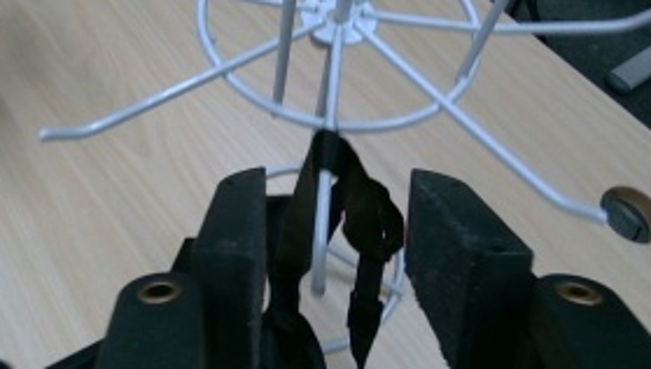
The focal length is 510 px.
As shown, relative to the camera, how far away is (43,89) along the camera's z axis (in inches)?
15.47

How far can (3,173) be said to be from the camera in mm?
352

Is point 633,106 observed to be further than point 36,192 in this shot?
Yes

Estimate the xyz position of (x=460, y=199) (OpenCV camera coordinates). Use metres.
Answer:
(0.023, 0.003, 0.090)

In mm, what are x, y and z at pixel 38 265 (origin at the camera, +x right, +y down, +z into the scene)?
(-191, 53, 324)

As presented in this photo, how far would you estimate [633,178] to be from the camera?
1.372 feet

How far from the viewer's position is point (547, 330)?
6.7 centimetres

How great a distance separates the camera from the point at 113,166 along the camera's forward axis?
36.6 centimetres

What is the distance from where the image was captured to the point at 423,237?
94 millimetres

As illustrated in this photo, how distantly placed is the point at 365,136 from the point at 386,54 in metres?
0.23

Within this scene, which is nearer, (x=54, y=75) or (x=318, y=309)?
(x=318, y=309)

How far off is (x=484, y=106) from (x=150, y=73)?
28.1 cm

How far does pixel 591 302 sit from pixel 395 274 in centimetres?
28.2

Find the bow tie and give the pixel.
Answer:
(295, 339)

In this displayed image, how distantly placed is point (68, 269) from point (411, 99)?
294 millimetres

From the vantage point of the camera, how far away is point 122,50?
42.2 cm

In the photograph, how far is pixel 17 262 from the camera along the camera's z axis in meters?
0.32

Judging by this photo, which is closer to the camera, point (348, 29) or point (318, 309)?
point (348, 29)

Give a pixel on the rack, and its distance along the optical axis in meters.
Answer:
(337, 15), 0.179 meters
